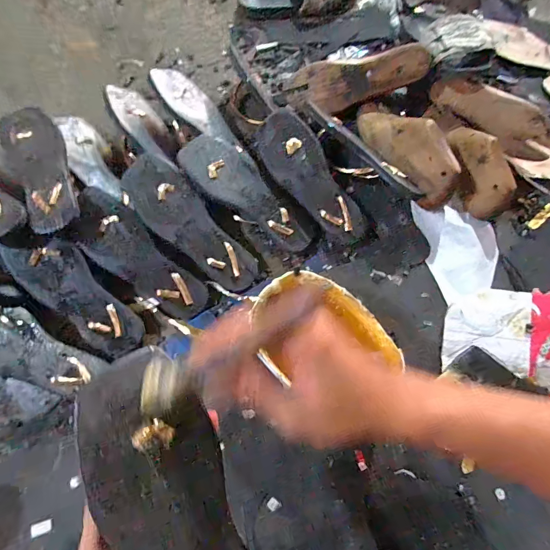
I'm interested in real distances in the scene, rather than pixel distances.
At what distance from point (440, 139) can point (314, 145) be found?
0.596 feet

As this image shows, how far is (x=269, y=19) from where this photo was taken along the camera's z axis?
72.2 cm

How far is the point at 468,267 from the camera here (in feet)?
1.729

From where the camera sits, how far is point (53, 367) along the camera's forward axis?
48.7cm

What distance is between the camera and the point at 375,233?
556mm

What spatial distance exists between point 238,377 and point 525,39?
904mm

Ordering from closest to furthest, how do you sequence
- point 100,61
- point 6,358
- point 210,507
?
1. point 210,507
2. point 6,358
3. point 100,61

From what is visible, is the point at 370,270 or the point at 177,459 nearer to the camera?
the point at 177,459

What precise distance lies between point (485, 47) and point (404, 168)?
26.9 cm

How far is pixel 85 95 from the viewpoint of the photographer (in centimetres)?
64.4

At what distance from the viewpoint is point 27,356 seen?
0.473m

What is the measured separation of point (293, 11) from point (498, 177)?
0.528 metres

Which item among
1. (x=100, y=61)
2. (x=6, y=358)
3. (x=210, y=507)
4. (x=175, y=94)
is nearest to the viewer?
(x=210, y=507)

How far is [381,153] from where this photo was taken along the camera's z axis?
0.576m

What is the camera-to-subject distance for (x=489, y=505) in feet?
0.870

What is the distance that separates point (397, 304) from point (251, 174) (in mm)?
298

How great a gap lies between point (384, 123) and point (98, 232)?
0.477 meters

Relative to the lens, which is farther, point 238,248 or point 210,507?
point 238,248

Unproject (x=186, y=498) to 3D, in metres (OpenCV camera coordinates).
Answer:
(-0.062, 0.155, 0.243)

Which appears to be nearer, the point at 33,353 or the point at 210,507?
the point at 210,507

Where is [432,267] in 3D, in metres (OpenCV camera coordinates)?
(0.241, -0.012, 0.537)

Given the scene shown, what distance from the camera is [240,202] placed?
21.37 inches

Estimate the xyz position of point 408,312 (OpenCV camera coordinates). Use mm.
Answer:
(195, 55, 513)
